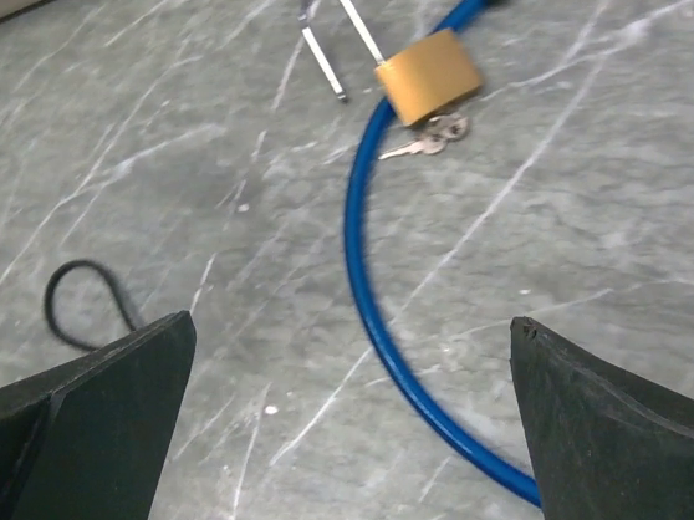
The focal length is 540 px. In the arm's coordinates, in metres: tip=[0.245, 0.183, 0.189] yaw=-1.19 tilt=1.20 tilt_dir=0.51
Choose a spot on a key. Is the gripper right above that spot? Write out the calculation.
Key: at (429, 143)
Where the gripper would land: (457, 382)
Error right in the image ≈ -0.011 m
Error up in the image ≈ 0.154 m
Image right, in the arm's axes = (cos(yaw), sin(yaw)) = (cos(-1.19), sin(-1.19)) = (0.372, -0.928)
Image up, in the arm's axes = (-sin(yaw), cos(yaw)) = (0.928, 0.372)
Move = error right · image right + error up · image up = -0.011 · (0.372, -0.928) + 0.154 · (0.928, 0.372) = (0.139, 0.067) m
Target = tip + move = (0.245, 0.183) + (0.139, 0.067) = (0.384, 0.250) m
Distance to move = √(0.139² + 0.067²) = 0.154 m
Lined up (within 0.02 m)? 0.154 ≥ 0.02, so no
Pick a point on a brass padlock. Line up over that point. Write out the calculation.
Brass padlock: at (429, 77)
Where the gripper would land: (457, 382)
Error right in the image ≈ -0.005 m
Error up in the image ≈ 0.190 m
Image right, in the arm's axes = (cos(yaw), sin(yaw)) = (cos(-1.19), sin(-1.19)) = (0.372, -0.928)
Image up, in the arm's axes = (-sin(yaw), cos(yaw)) = (0.928, 0.372)
Move = error right · image right + error up · image up = -0.005 · (0.372, -0.928) + 0.190 · (0.928, 0.372) = (0.174, 0.075) m
Target = tip + move = (0.245, 0.183) + (0.174, 0.075) = (0.419, 0.258) m
Distance to move = √(0.174² + 0.075²) = 0.189 m
Lined up before the move (within 0.02 m)? 0.189 ≥ 0.02, so no
